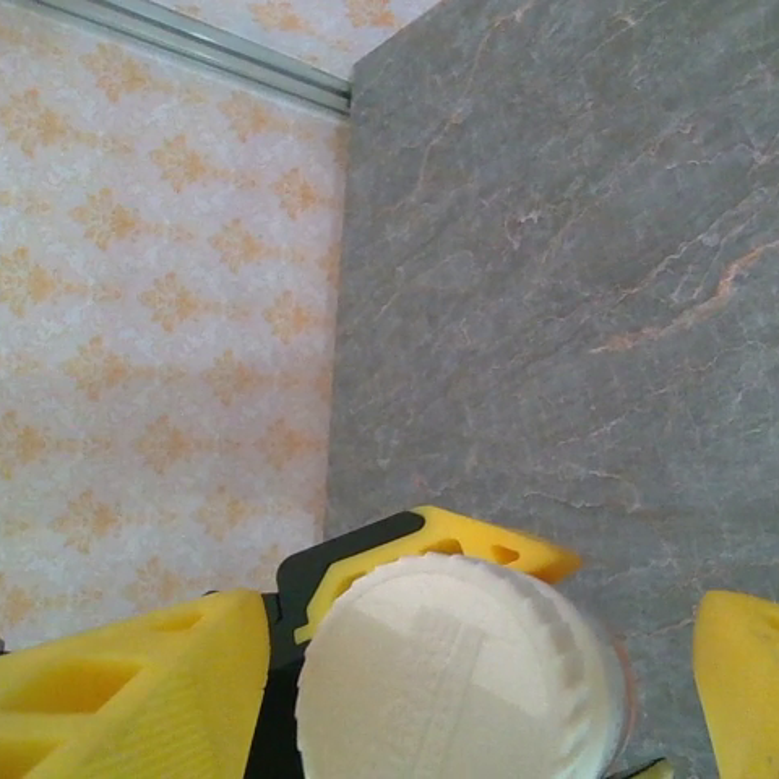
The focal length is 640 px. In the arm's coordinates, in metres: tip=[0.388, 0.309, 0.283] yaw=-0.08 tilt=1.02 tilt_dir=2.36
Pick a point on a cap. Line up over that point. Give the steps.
Cap: pixel (456, 674)
Going straight down, the gripper lands at: (483, 622)
Offset right in the picture: about -0.003 m
Offset up in the picture: about -0.007 m
Picture right, in the arm's axes = (cos(yaw), sin(yaw)) = (cos(-0.08), sin(-0.08)) = (0.997, -0.080)
Picture up, in the arm's axes = (-sin(yaw), cos(yaw)) = (0.080, 0.997)
Move = offset right * picture right + offset up * picture up = -0.003 * (0.997, -0.080) + (-0.007) * (0.080, 0.997) = (-0.004, -0.007) m
Goal = tip + move = (0.388, 0.309) + (-0.004, -0.007) = (0.384, 0.302) m
Distance to move = sqrt((-0.004)^2 + (-0.007)^2) = 0.008 m
Lined up before the move (within 0.02 m)? 0.008 < 0.02, so yes
